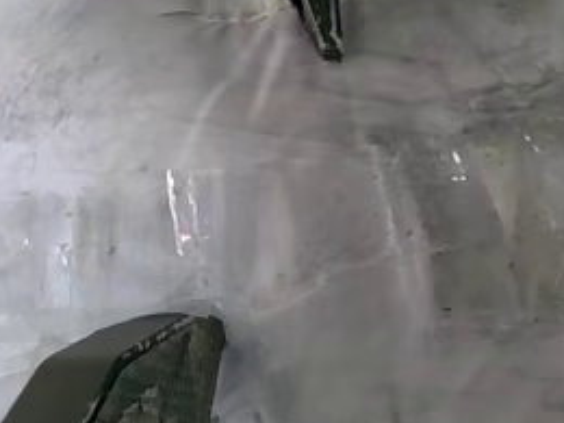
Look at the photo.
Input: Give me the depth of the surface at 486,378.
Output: Depth: 9.7 cm.
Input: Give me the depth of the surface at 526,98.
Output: Depth: 12.4 cm.
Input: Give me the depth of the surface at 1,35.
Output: Depth: 14.4 cm.
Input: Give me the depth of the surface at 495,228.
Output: Depth: 10.9 cm.
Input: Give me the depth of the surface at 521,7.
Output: Depth: 13.7 cm.
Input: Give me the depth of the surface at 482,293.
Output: Depth: 10.4 cm.
